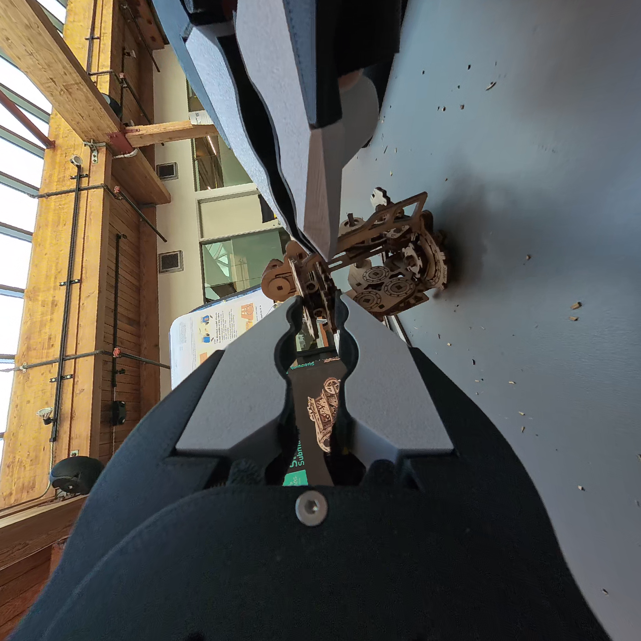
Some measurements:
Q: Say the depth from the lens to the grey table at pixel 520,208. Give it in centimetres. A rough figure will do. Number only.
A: 11
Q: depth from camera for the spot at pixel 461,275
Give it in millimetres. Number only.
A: 155
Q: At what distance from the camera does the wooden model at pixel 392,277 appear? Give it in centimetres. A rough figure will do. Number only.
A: 17
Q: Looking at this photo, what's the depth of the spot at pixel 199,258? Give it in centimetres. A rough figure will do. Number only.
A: 489
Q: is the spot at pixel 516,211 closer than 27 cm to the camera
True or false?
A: true
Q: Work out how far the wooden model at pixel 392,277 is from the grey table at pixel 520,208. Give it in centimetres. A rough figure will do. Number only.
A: 7
